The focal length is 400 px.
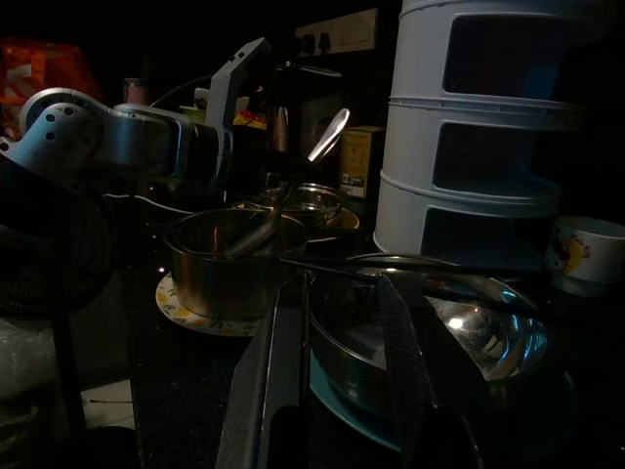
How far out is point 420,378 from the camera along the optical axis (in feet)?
0.234

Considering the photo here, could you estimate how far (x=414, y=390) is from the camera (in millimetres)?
73

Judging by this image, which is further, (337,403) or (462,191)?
(462,191)

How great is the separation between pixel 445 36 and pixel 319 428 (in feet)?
1.323

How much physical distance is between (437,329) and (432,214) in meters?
0.423

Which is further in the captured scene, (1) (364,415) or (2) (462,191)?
(2) (462,191)

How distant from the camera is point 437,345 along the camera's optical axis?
7.7 cm

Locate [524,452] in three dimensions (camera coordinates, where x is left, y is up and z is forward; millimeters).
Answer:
(-135, -141, 245)

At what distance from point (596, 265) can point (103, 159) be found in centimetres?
52.5

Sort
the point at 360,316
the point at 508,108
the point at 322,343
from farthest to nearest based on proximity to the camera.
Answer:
the point at 508,108, the point at 360,316, the point at 322,343

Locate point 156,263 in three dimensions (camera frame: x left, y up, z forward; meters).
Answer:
(0.197, -0.046, 0.507)

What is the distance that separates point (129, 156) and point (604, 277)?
522 millimetres

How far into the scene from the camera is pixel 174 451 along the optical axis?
0.823ft

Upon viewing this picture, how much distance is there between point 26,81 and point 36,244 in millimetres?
1160

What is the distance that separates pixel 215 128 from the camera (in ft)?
1.177

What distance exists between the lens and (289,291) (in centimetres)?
9.7

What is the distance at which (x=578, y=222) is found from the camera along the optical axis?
50.2 cm

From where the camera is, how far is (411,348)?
7.9cm

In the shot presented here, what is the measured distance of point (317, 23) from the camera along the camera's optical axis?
101.5cm

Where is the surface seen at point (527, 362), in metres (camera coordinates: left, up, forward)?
(-0.136, -0.084, 0.244)

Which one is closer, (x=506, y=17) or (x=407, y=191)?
(x=506, y=17)

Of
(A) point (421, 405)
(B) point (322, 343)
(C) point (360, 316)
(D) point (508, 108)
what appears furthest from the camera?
(D) point (508, 108)

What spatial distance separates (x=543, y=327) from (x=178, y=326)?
30.8 cm
